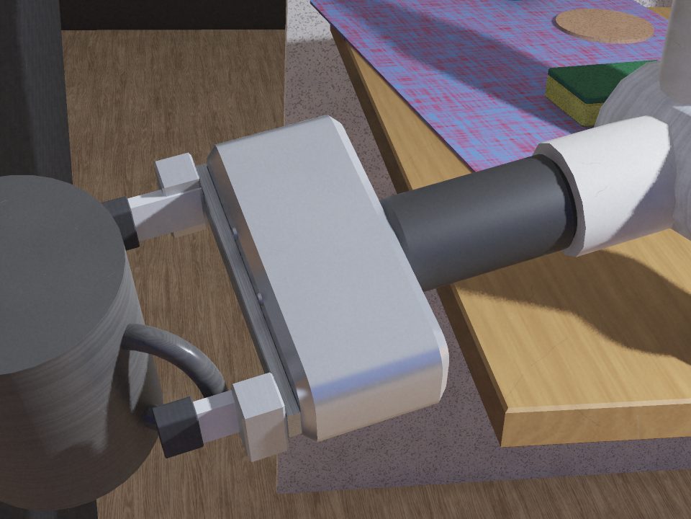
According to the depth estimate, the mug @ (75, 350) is 0.41 metres from the camera.
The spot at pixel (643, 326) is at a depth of 0.72 metres.
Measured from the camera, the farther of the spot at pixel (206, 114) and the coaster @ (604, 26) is the spot at pixel (206, 114).
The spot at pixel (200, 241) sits 2.75 metres from the camera.
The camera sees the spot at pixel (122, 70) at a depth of 3.69 metres.
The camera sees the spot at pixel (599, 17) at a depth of 1.24 metres.
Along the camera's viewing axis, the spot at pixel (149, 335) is 0.43 metres out.
